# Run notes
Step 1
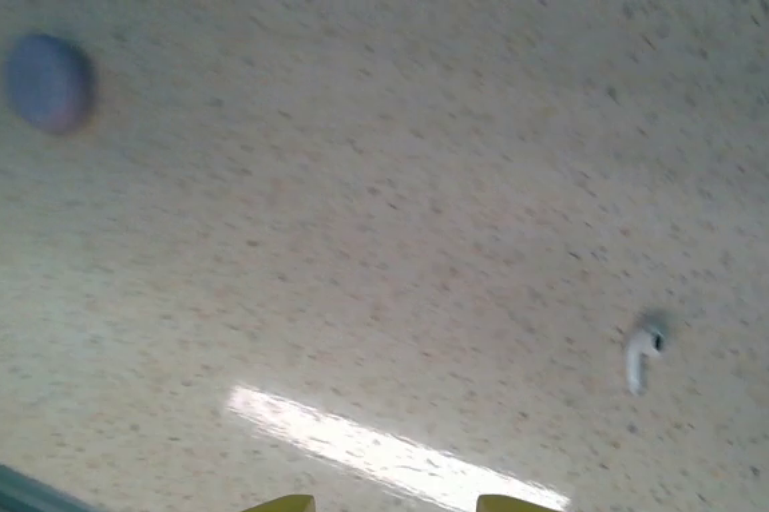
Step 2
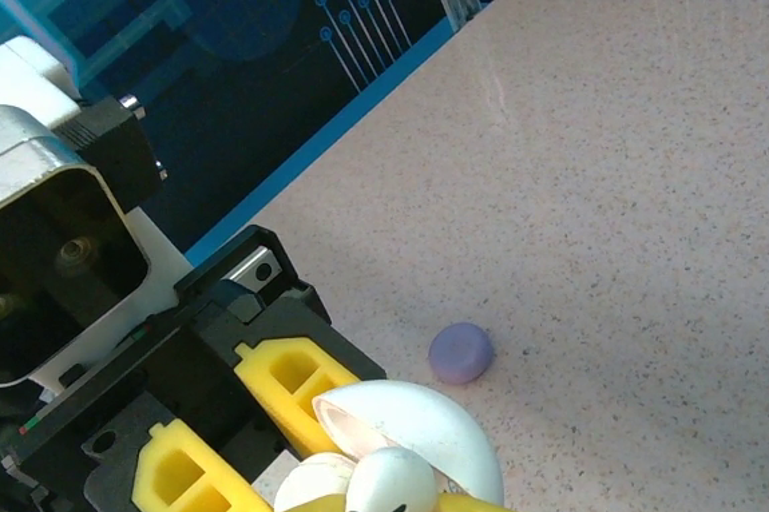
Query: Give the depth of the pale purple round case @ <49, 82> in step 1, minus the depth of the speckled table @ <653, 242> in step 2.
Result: -118 mm.
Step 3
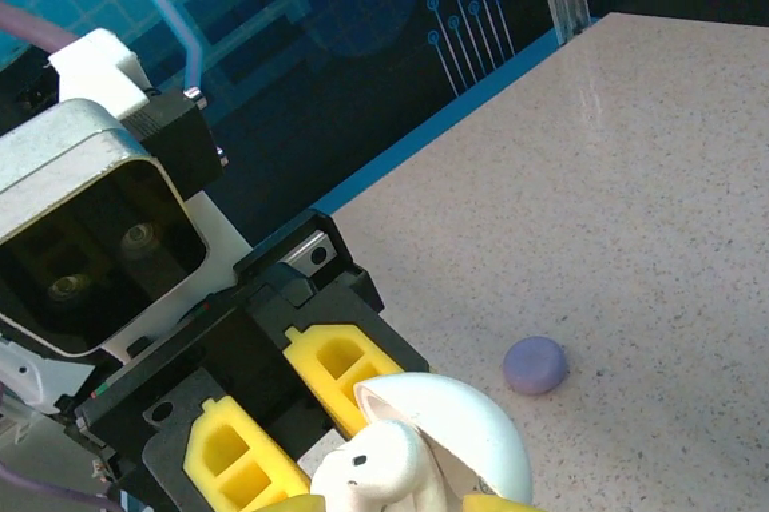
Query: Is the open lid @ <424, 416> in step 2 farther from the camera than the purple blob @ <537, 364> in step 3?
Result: No.
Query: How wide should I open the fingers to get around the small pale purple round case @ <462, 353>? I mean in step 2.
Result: 50 mm.
